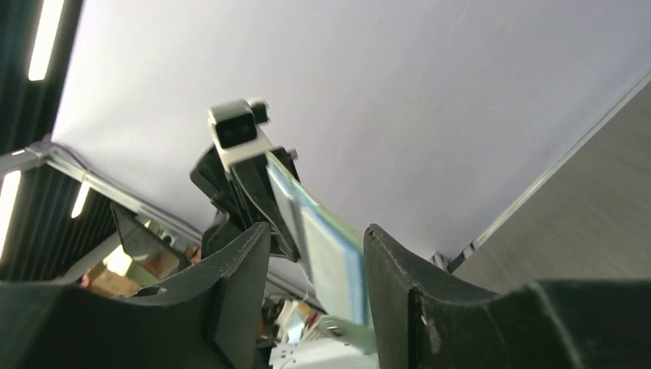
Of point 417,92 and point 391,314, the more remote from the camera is point 417,92.
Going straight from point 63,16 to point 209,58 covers 2186 mm.
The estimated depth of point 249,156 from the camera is 340 mm.
